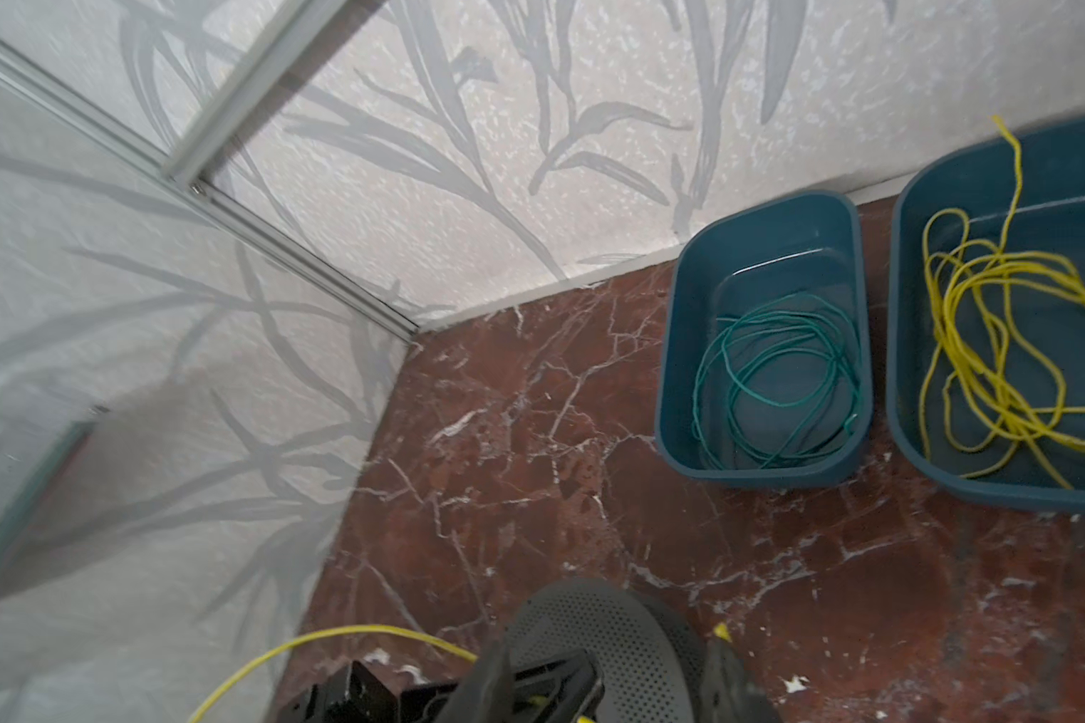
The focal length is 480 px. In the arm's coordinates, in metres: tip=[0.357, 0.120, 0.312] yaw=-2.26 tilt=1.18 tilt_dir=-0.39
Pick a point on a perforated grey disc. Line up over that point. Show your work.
Perforated grey disc: pixel (578, 612)
Where the gripper would land: (876, 715)
Gap right in the image ~ -0.180 m
Gap up in the image ~ 0.066 m
Image right, in the arm's axes = (cos(yaw), sin(yaw)) = (cos(-2.26), sin(-2.26)) = (-0.636, -0.772)
Image up, in the arm's axes = (-sin(yaw), cos(yaw)) = (0.772, -0.636)
Move = gap right * image right + gap up * image up = -0.180 * (-0.636, -0.772) + 0.066 * (0.772, -0.636) = (0.165, 0.097) m
Goal = tip + move = (0.357, 0.120) + (0.165, 0.097) = (0.522, 0.217) m
Length of the move = sqrt(0.165**2 + 0.097**2) = 0.191 m
Lined up before moving (within 0.02 m)? 0.191 >= 0.02, so no
